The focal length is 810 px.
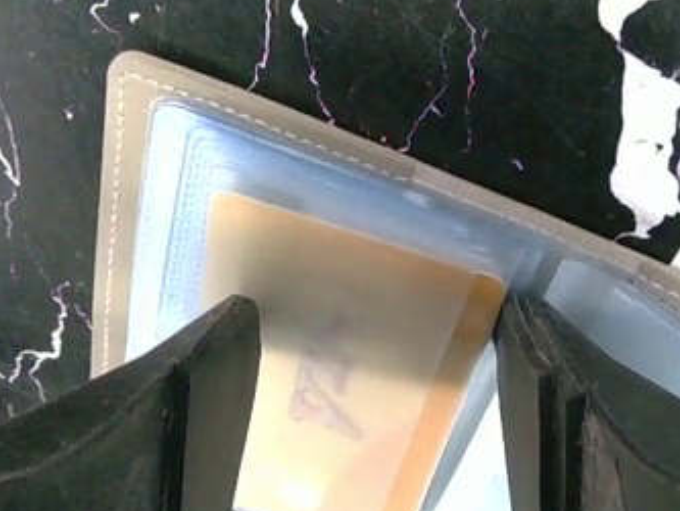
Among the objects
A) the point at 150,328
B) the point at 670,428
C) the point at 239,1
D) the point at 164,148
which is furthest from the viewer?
the point at 150,328

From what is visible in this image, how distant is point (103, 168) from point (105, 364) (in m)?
0.06

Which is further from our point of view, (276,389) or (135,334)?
(135,334)

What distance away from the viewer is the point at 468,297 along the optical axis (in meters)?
0.14

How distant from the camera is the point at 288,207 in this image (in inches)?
5.81

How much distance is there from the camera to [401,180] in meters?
0.14

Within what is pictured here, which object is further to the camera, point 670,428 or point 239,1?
point 239,1

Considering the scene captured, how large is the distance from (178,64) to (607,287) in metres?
0.09

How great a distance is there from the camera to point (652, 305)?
13.7cm

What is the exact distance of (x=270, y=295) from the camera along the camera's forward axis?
15.4 centimetres

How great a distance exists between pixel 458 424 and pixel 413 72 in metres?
0.07

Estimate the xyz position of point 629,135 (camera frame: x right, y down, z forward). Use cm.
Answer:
(4.6, -1.9, 12.4)

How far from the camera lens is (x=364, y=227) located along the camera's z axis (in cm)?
14.4

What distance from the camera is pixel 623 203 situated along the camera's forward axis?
131mm

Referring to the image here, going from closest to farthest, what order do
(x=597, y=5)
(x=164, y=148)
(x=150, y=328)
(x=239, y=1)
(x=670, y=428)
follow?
(x=670, y=428)
(x=597, y=5)
(x=239, y=1)
(x=164, y=148)
(x=150, y=328)

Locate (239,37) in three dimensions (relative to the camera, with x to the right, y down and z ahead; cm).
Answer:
(-1.7, -3.8, 14.2)

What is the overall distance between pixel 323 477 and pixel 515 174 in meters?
0.08

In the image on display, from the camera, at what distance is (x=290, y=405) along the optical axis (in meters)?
0.17

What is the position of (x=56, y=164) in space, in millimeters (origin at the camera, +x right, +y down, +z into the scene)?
(-60, -19, 176)

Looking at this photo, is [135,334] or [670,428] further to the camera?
[135,334]

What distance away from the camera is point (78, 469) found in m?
0.07
